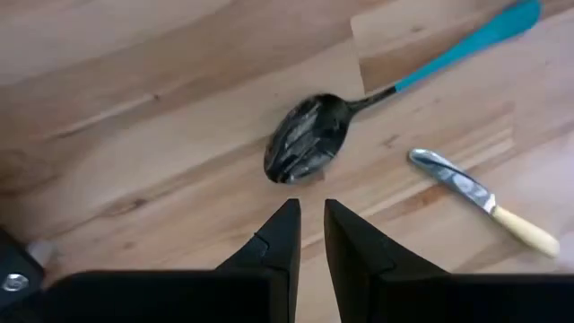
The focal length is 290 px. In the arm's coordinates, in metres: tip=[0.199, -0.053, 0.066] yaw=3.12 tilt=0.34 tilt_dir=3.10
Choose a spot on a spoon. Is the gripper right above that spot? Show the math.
Spoon: at (308, 138)
Spot straight below the gripper: (281, 175)
Gap right in the picture ≈ 0.016 m
Gap up in the picture ≈ 0.016 m
Picture right, in the arm's axes = (cos(yaw), sin(yaw)) = (cos(3.12), sin(3.12)) = (-1.000, 0.022)
Picture up, in the arm's axes = (-sin(yaw), cos(yaw)) = (-0.022, -1.000)
Move = gap right × picture right + gap up × picture up = 0.016 × (-1.000, 0.022) + 0.016 × (-0.022, -1.000) = (-0.016, -0.016) m
Goal = tip + move = (0.199, -0.053) + (-0.016, -0.016) = (0.183, -0.069) m
Distance to move = √((-0.016)² + (-0.016)²) = 0.023 m
Lined up (within 0.02 m)? 0.023 ≥ 0.02, so no
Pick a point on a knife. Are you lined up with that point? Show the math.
Knife: at (425, 158)
Spot straight below the gripper: (281, 175)
Gap right in the picture ≈ 0.114 m
Gap up in the picture ≈ -0.012 m, after correcting for the viewing angle (in raw pixels, the point is above the landing spot)
Picture right, in the arm's axes = (cos(yaw), sin(yaw)) = (cos(3.12), sin(3.12)) = (-1.000, 0.022)
Picture up, in the arm's axes = (-sin(yaw), cos(yaw)) = (-0.022, -1.000)
Move = gap right × picture right + gap up × picture up = 0.114 × (-1.000, 0.022) + (-0.012) × (-0.022, -1.000) = (-0.114, 0.015) m
Goal = tip + move = (0.199, -0.053) + (-0.114, 0.015) = (0.085, -0.038) m
Distance to move = √((-0.114)² + 0.015²) = 0.115 m
Lined up (within 0.02 m)? 0.115 ≥ 0.02, so no
